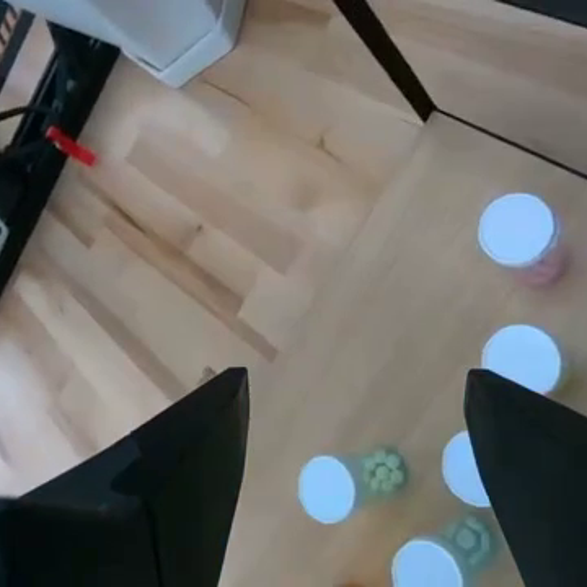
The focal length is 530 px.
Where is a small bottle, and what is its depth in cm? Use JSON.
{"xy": [519, 227], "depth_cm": 19.0}
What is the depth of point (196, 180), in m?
0.43
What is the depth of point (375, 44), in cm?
22.6
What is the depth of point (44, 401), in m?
0.49
